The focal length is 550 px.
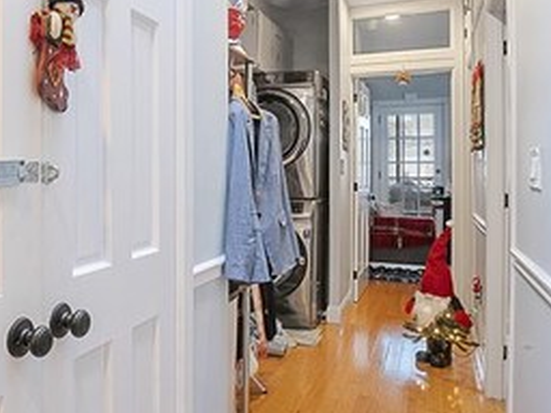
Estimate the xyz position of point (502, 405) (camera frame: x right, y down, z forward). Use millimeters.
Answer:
(1110, 1003, 3184)

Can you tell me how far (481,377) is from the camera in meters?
3.43

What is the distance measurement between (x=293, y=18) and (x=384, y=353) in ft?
10.2

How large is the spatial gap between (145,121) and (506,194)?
1.98 meters

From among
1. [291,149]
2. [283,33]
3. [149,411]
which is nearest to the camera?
[149,411]

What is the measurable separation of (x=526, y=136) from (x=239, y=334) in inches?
53.5

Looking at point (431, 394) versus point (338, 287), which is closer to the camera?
point (431, 394)

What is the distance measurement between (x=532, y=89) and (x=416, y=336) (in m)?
2.64

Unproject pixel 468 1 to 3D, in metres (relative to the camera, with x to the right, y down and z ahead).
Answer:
(1.40, -1.58, 4.42)

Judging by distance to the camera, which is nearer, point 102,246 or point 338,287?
point 102,246

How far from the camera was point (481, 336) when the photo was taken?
3.64 meters

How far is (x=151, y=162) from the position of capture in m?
1.44

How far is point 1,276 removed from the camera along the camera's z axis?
0.91 m

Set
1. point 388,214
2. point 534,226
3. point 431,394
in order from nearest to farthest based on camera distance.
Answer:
point 534,226 → point 431,394 → point 388,214

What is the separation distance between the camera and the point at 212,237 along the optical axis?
1.89 meters

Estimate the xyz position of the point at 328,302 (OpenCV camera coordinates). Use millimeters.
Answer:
(358, 738, 4588)

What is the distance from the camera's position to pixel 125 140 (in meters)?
1.31

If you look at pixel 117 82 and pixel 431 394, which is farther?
pixel 431 394

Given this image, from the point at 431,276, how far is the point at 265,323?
145 centimetres

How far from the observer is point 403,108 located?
340 inches

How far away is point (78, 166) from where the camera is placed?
1.13 metres

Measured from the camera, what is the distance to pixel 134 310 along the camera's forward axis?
1378 millimetres

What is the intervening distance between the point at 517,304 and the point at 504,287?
2.48ft
